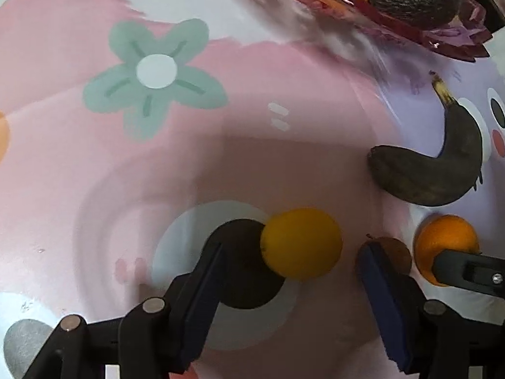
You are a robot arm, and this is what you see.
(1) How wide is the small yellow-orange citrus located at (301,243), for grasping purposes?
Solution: Approx. 35 millimeters.
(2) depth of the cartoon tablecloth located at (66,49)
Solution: Approx. 112 millimeters.
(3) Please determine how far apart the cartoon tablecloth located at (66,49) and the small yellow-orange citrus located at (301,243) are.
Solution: Approx. 152 millimeters.
